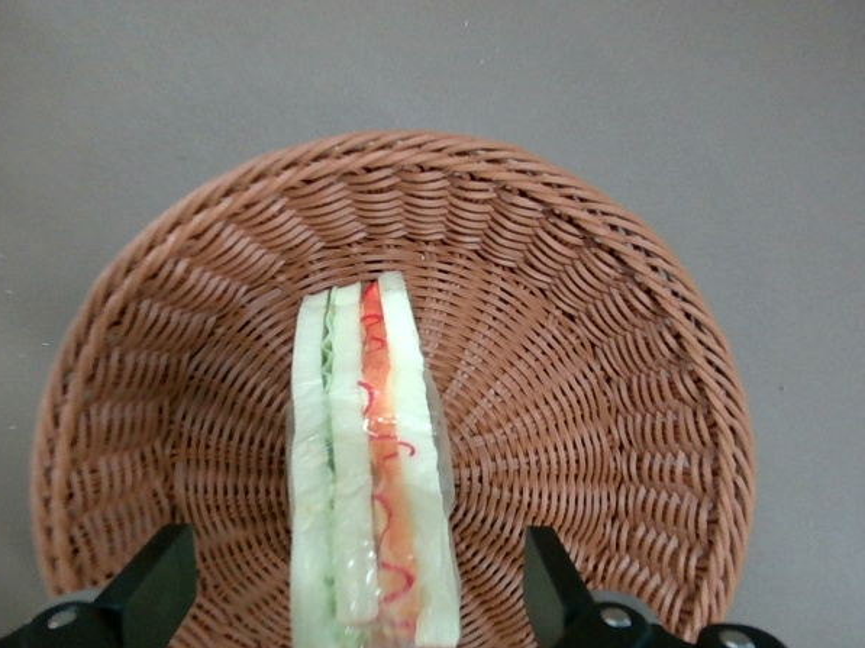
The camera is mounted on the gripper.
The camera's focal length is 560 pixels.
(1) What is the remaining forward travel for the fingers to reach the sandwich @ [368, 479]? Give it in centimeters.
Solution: I'd say 1.6 centimeters.
